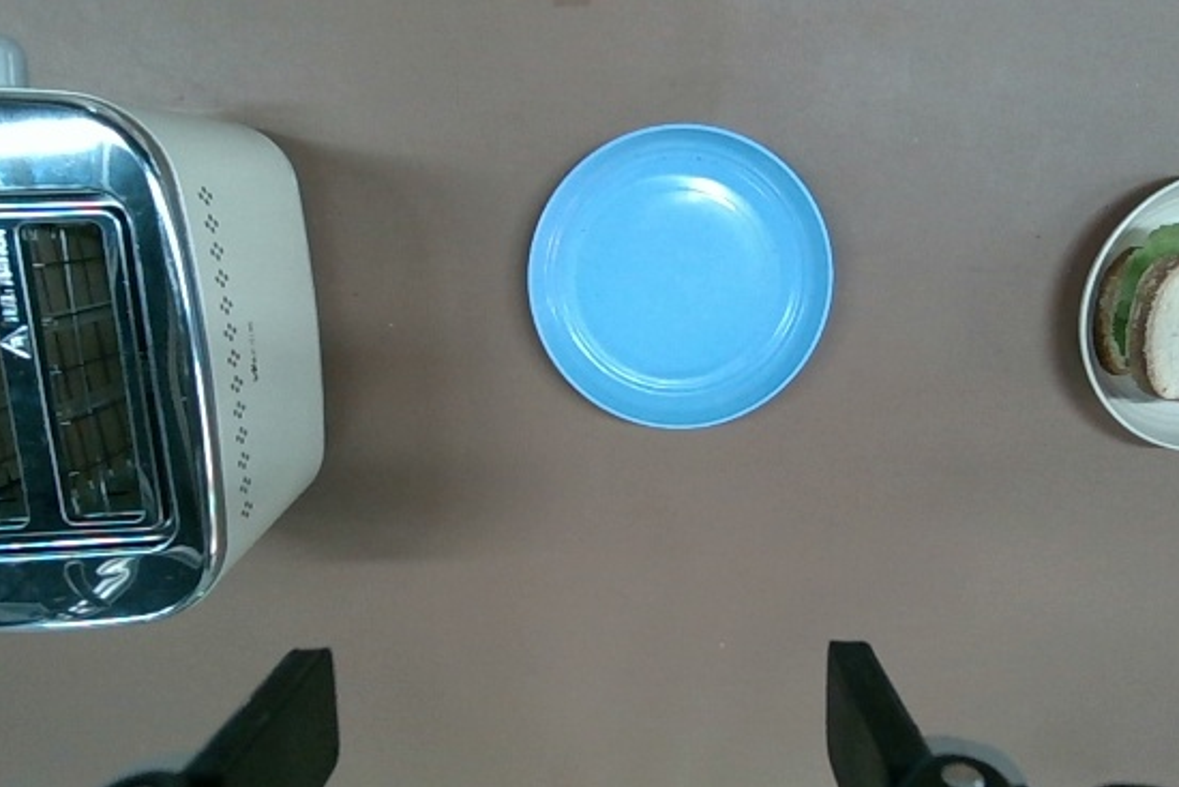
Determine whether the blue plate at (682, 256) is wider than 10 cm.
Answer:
yep
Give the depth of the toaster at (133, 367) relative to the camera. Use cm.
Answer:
roughly 37.6 cm
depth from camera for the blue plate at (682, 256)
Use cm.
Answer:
roughly 55.2 cm
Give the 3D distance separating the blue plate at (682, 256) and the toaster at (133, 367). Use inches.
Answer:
roughly 12.6 in
